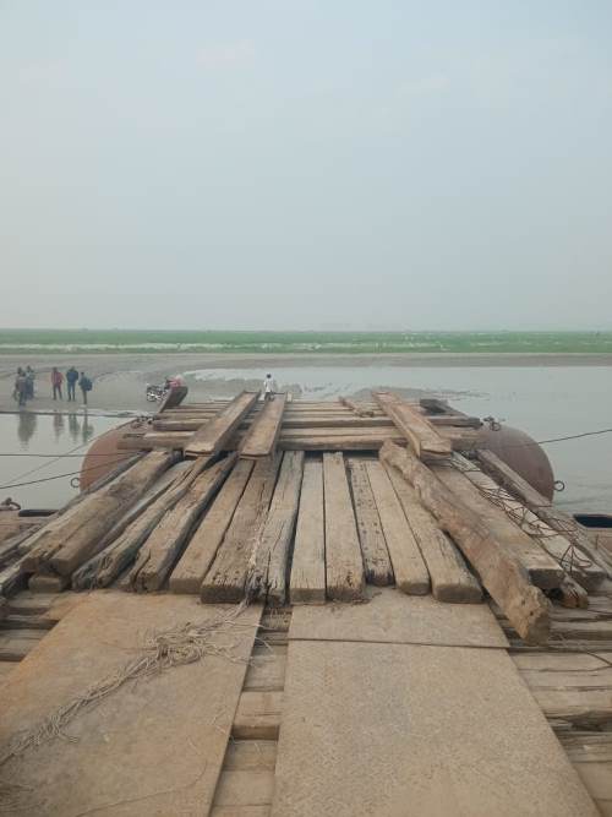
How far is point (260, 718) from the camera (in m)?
1.884
